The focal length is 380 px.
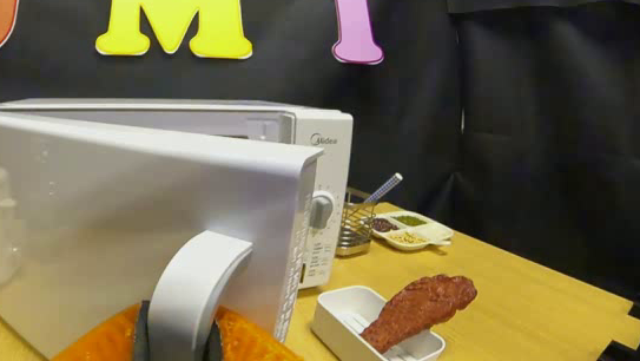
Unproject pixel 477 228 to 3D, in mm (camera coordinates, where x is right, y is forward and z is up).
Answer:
(483, 1050, -161)

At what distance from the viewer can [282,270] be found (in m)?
0.132

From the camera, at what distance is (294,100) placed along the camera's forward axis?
0.822 m

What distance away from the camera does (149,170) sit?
130 millimetres

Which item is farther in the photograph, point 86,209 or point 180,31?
point 180,31

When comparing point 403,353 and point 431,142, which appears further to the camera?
point 431,142

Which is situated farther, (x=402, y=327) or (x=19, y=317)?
(x=402, y=327)

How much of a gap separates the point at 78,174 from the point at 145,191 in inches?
1.61

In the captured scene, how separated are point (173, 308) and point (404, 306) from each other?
0.265 m

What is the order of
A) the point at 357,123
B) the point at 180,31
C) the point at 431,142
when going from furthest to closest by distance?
the point at 431,142
the point at 357,123
the point at 180,31

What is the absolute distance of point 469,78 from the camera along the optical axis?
1.042 metres

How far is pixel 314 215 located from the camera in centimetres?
40.7

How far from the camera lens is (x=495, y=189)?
99.6 centimetres

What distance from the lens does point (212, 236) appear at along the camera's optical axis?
12.9 centimetres

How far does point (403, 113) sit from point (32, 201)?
3.130ft

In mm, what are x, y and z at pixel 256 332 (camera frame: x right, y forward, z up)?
(-18, 120, -60)

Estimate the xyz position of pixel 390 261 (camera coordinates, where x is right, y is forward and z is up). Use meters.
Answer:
(0.118, 0.582, -0.142)

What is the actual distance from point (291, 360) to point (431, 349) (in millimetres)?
267

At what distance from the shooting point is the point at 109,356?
0.294 ft

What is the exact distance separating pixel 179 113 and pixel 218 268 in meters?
0.227

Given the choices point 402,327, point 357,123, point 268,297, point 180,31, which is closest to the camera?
point 268,297

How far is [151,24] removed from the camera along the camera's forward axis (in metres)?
0.638

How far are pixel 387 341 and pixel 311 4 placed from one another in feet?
2.615
